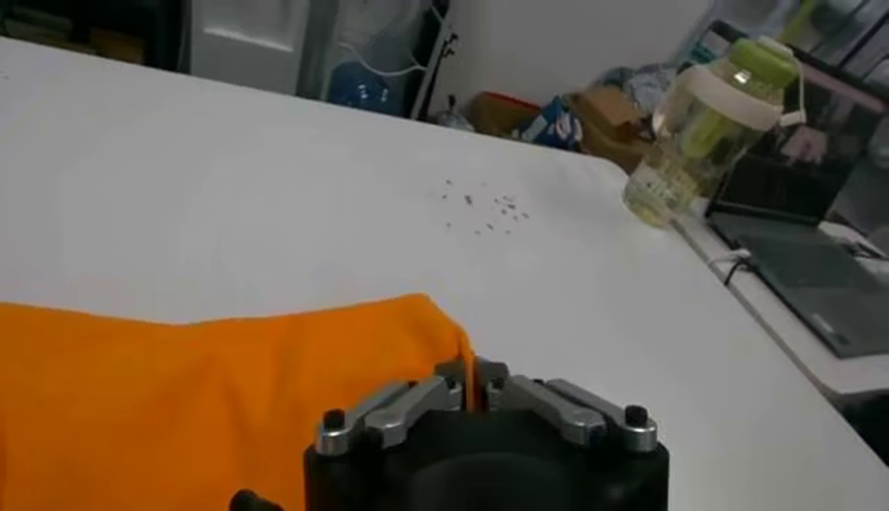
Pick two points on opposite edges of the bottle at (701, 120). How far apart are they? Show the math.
Real size ≈ 12.4 cm
Endpoints: (673, 85), (735, 161)
Size in the image = sqrt((735 - 673)^2 + (161 - 85)^2) = 98 px
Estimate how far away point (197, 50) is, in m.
1.285
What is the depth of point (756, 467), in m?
0.370
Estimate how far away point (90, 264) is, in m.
0.275
